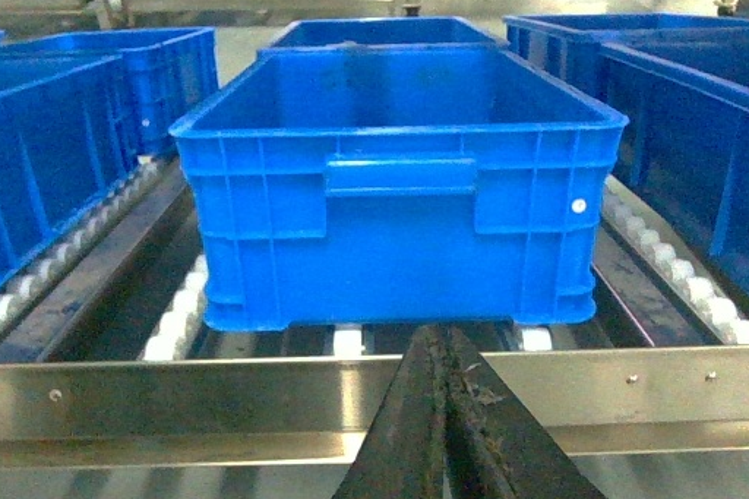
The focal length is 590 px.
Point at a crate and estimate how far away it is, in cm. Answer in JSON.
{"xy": [372, 186], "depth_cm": 40.1}
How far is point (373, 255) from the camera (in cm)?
44.1
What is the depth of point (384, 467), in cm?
6.9
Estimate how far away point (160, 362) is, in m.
0.409
